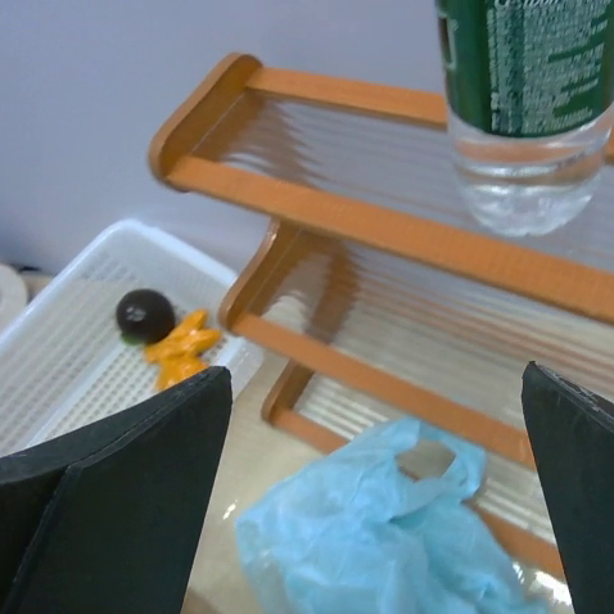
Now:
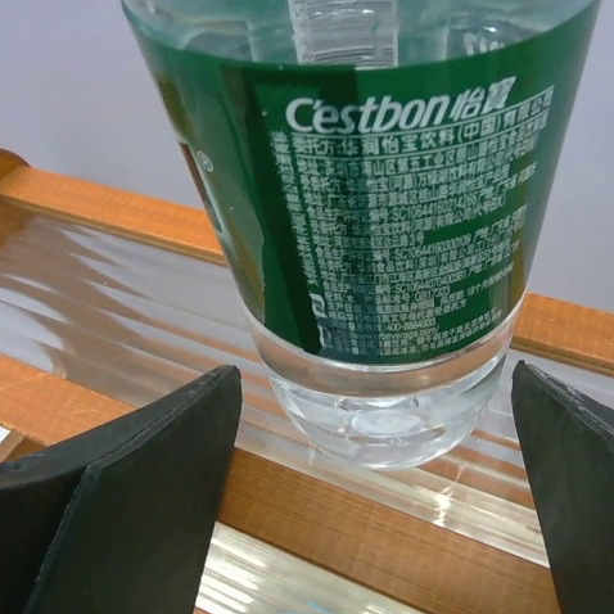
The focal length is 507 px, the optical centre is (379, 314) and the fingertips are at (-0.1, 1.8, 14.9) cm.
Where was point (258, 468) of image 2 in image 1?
[445, 229]
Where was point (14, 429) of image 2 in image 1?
[300, 223]
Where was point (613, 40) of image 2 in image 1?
out of view
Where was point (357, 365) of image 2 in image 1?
[510, 139]
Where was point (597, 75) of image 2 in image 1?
out of view
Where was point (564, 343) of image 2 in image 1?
out of view
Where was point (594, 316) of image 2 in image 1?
out of view
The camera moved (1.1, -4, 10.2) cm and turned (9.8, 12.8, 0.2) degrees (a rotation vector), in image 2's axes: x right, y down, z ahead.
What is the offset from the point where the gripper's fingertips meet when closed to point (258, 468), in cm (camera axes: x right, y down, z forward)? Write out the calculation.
In image 1: (445, 229)
Lens distortion: small
Corrected for the turn = (445, 229) rotated by (-9.8, -12.8, -0.2) degrees = (331, 317)
Parallax in y = 317 - 468 = -151 px
Pixels from centre = 317 - 314 = 3 px
Depth = (focal length × move down - pixels from centre × move ahead) / parallax = (507 × (-4) - 3 × 10.2) / (-151) = (-2028 - 30.6) / (-151) = -2058.6 / (-151) = 13.6 cm
Right of the camera = (x - centre x) × depth / focal length = (258 - 379) × 13.6 / 507 = -3.2 cm
Down from the camera = (y - centre y) × depth / focal length = (468 - 314) × 13.6 / 507 = 4.1 cm
Offset = (right, down, depth) - fingertips = (-3.2, 4.1, 13.6) - (-0.1, 1.8, 14.9) = (-3.1, 2.3, -1.3) cm
Between the fingers? maybe
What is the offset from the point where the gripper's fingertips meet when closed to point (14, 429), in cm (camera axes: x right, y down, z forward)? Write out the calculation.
In image 1: (300, 223)
Lens distortion: small
Corrected for the turn = (300, 223) rotated by (-9.8, -12.8, -0.2) degrees = (180, 309)
Parallax in x = 180 - 14 = 166 px
Pixels from centre = 180 - 379 = -199 px
Depth = (focal length × move right - pixels from centre × move ahead) / parallax = (507 × 1.1 - (-199) × 10.2) / 166 = (557.7 - (-2029.8)) / 166 = 2587.5 / 166 = 15.6 cm
Right of the camera ≈ -11.4 cm
Down from the camera ≈ 3.6 cm
Offset = (right, down, depth) - fingertips = (-11.4, 3.6, 15.6) - (-0.1, 1.8, 14.9) = (-11.3, 1.8, 0.7) cm
Between the fingers? no
